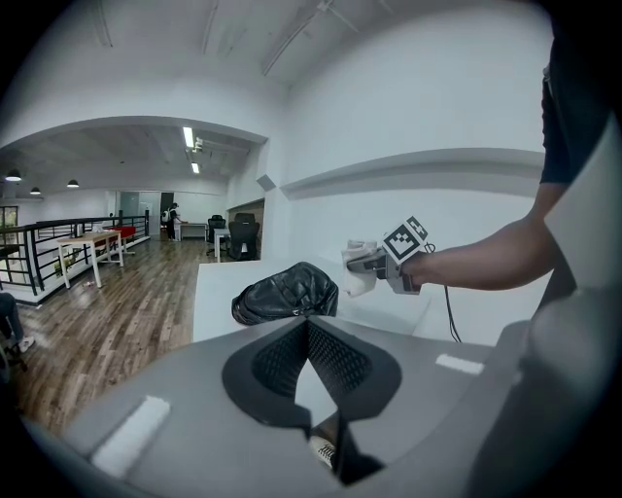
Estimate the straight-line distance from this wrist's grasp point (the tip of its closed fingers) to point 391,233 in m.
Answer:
0.234

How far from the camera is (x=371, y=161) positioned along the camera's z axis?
798mm

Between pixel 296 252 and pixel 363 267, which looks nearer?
pixel 363 267

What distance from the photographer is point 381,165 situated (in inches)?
32.28

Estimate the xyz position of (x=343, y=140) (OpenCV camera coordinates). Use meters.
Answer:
(0.281, -0.780, 0.931)

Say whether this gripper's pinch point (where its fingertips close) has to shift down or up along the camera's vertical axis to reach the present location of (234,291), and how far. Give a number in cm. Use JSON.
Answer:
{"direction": "down", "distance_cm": 13.8}

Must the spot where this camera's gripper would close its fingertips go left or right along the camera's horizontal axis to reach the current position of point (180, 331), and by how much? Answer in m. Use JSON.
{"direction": "left", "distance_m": 1.194}

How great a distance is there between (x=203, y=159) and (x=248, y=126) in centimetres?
354.2

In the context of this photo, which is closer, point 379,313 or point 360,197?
point 379,313

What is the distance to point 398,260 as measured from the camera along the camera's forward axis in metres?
0.258

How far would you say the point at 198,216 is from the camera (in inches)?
196.06

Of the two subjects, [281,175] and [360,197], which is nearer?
[360,197]

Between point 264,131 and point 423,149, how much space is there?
5.963 feet

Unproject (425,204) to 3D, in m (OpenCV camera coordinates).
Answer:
(0.675, -0.234, 0.679)

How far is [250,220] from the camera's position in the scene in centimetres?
234.4

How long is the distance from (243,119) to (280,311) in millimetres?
2129

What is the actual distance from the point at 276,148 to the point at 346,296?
6.157 feet

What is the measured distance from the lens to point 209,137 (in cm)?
277.7

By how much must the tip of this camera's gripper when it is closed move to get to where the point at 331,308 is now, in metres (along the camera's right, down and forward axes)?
(0.068, 0.127, 0.288)

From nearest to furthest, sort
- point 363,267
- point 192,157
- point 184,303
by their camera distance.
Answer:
point 363,267
point 184,303
point 192,157

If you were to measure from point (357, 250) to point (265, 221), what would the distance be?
1849 millimetres

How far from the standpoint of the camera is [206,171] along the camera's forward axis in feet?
15.810

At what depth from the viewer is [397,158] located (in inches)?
26.67

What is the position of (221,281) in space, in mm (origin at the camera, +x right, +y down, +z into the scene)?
(-407, 172, 642)

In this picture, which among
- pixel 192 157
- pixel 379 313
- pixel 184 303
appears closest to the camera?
pixel 379 313

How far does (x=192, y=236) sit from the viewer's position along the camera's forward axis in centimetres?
505.8

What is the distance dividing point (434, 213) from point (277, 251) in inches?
64.57
